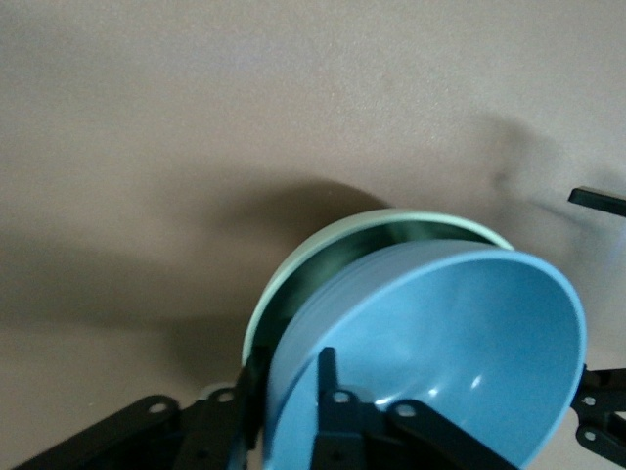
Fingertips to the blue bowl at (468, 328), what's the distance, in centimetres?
Looks like 9.3 centimetres.
